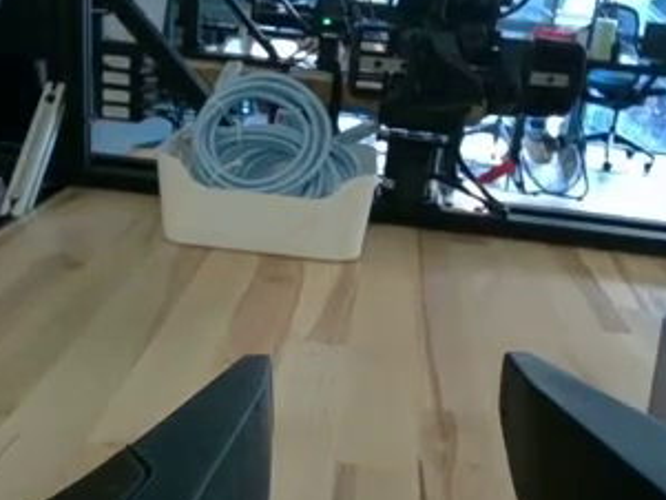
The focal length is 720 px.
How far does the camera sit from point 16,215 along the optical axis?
66.3 cm

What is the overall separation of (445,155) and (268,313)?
0.327 metres

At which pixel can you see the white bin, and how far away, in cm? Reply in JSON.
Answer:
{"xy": [273, 220], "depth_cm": 62.8}

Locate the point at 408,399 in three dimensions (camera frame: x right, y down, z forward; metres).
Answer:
(0.047, 0.093, 0.447)

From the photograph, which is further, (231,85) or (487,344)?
(231,85)

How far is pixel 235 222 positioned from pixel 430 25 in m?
0.233

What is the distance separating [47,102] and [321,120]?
0.277 meters

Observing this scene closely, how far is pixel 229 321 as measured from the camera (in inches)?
20.30

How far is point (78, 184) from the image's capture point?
766 mm

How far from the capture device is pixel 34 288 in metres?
0.531

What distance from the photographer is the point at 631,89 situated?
4.276 m

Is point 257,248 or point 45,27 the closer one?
point 257,248

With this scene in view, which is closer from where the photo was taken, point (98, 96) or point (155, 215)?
point (155, 215)

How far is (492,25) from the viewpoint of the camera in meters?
0.567

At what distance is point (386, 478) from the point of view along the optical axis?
0.370 meters

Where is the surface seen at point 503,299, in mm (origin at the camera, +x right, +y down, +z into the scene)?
(144, 42, 609)

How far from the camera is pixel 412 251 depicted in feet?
2.272

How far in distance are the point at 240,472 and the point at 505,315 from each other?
0.525 m
